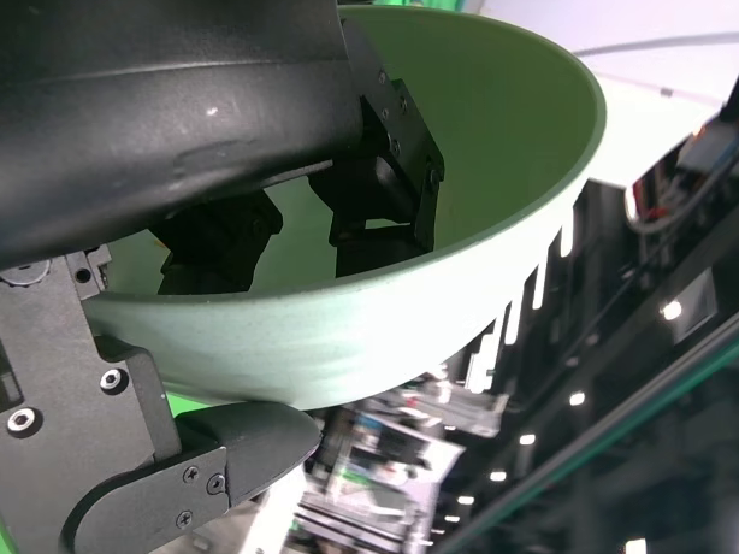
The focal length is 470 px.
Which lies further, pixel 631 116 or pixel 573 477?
pixel 573 477

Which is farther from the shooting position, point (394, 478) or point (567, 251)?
point (567, 251)

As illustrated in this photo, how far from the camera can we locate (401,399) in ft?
9.008

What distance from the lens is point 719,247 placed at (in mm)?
3494

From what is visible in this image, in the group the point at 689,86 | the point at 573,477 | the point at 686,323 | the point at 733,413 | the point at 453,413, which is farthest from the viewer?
the point at 573,477

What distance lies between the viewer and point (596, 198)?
5.095 m

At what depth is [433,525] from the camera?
19.148 feet

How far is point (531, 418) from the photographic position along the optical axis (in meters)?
5.319

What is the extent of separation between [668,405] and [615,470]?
2.658 feet

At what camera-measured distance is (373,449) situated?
340.4 cm

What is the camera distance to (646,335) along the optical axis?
157.45 inches

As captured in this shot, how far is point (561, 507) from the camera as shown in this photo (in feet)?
15.144

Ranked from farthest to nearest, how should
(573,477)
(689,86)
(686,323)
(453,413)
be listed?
(573,477) > (686,323) > (453,413) > (689,86)

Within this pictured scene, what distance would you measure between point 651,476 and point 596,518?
806 millimetres

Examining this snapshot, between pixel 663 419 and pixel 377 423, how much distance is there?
224.8 centimetres

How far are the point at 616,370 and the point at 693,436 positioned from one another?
3.230 feet

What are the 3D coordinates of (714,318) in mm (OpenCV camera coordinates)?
(2492, 300, 3345)

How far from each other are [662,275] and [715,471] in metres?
1.617

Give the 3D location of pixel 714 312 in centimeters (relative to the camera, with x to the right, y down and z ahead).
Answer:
(250.2, 25.8, 335.8)

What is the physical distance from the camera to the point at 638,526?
365.5 cm

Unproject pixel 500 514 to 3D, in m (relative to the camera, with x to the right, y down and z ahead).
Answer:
(1.552, 2.828, 5.554)

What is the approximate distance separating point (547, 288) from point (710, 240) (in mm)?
1777

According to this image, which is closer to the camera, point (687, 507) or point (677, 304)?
point (687, 507)
